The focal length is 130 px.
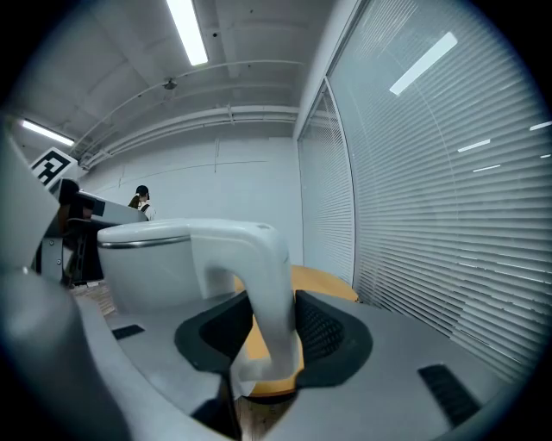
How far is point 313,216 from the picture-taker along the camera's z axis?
4.414ft

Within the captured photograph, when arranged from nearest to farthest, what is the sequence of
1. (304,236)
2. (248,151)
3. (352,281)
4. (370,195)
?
(370,195), (352,281), (304,236), (248,151)

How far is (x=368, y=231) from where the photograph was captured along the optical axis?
1.969 ft

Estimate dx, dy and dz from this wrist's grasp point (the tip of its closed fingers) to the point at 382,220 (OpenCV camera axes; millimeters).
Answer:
(493, -58, 401)

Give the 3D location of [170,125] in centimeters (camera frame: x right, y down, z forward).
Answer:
(-158.2, -143.5, 134.1)

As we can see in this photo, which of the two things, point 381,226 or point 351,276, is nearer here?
point 381,226

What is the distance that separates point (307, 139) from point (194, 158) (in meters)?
1.736

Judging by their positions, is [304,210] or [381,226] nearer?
[381,226]

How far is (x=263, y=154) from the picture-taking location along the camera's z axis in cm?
184.7

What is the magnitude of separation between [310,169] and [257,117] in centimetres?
111.1

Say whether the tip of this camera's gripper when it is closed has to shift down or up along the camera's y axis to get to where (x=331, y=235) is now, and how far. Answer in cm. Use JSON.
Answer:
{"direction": "down", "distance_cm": 5.5}

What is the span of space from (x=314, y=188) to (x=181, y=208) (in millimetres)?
1904

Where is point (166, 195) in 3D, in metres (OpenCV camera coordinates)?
(-1.800, -0.436, 1.721)

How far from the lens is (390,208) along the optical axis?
460 millimetres

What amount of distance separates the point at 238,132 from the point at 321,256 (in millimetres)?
2189

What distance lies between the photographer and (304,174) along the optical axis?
62.31 inches

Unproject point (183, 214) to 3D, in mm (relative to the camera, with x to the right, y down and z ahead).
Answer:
(-1425, -107, 1735)

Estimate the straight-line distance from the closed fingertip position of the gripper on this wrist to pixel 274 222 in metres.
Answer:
1.656

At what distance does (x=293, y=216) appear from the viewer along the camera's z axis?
5.782 feet

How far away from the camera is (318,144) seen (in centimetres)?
111.2

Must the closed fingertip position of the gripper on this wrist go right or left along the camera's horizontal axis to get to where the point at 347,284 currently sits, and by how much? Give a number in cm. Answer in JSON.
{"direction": "right", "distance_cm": 40.8}

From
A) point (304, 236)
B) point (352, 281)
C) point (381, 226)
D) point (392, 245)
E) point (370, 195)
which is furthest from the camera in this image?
point (304, 236)

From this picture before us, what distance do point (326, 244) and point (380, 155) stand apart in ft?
2.553

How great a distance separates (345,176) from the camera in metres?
0.774

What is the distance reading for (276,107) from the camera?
1.431m

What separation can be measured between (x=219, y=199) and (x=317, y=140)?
4.799 feet
